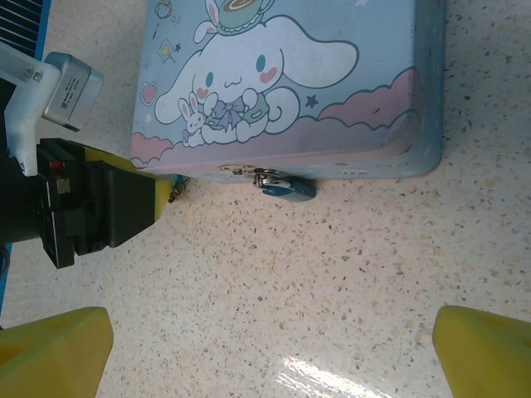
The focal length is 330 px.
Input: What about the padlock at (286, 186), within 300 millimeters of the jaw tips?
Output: Yes
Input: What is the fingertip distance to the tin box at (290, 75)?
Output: Roughly 101 millimeters
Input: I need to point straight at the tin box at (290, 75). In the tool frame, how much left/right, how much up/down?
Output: Right by 9 millimeters, up by 60 millimeters
